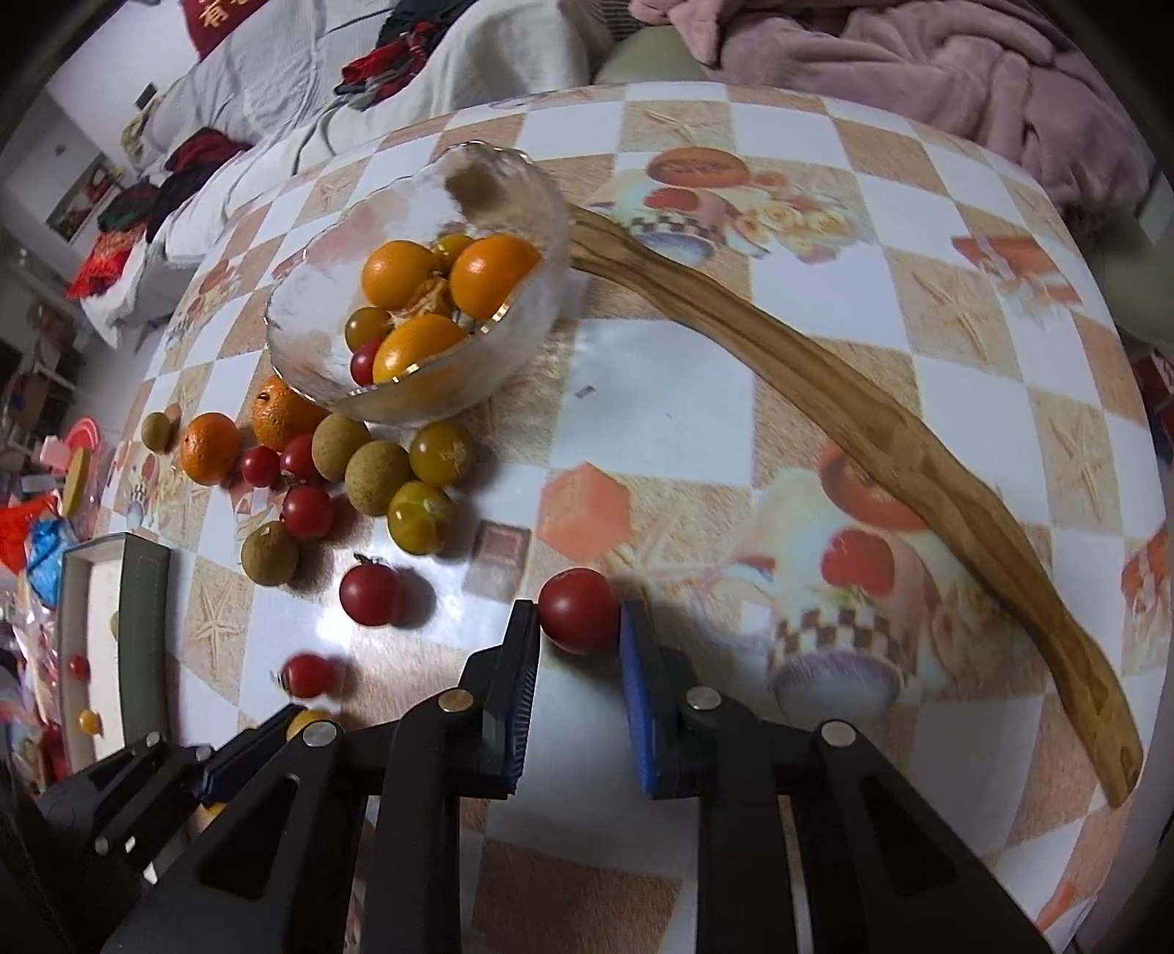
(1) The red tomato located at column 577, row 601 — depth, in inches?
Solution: 4 inches.
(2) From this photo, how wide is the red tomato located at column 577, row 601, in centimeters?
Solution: 2 centimeters.
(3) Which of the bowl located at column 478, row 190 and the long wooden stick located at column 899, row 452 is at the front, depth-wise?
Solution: The long wooden stick.
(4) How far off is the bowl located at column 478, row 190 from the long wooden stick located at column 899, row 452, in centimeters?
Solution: 20 centimeters.
